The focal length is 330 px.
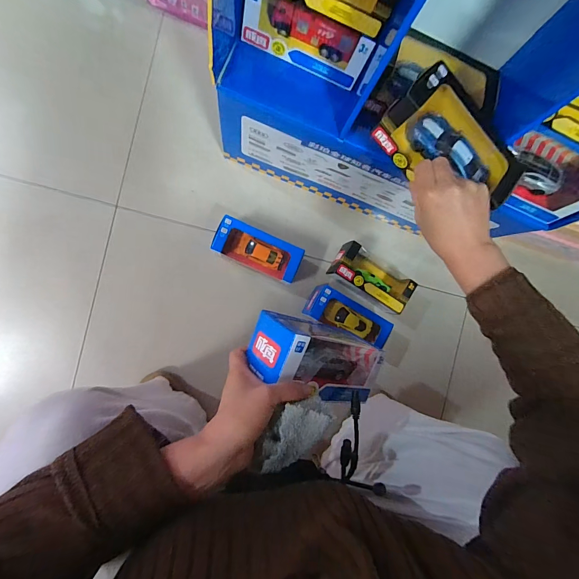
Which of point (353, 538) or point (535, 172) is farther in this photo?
point (535, 172)

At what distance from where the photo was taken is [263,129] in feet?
1.714

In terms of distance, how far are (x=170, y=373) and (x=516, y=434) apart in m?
0.602

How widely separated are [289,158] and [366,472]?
508 mm

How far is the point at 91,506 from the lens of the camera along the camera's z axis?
0.801 feet

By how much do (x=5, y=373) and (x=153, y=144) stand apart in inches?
21.62

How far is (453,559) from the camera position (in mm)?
216

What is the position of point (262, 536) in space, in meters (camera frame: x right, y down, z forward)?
(-0.021, 0.189, 0.246)

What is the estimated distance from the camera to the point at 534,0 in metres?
0.387

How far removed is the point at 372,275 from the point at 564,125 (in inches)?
14.77

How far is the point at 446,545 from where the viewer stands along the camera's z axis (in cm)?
22.9

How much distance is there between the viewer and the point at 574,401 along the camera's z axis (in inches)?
11.29

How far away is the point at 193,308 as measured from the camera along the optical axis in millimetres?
708

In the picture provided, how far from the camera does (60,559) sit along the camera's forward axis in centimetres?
22.3

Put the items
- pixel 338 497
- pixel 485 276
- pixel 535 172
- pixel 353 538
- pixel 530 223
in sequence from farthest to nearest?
1. pixel 530 223
2. pixel 535 172
3. pixel 485 276
4. pixel 338 497
5. pixel 353 538

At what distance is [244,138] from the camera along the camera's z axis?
568mm

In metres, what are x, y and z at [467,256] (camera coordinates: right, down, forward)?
(0.194, -0.035, 0.359)

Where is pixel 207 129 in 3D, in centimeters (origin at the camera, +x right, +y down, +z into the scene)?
(-16.7, -32.4, 67.9)

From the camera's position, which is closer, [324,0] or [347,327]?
[324,0]

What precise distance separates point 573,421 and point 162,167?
0.736 metres

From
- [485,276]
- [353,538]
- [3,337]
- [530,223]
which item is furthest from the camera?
[3,337]

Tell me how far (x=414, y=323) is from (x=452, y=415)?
0.826 feet

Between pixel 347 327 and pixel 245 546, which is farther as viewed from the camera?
pixel 347 327
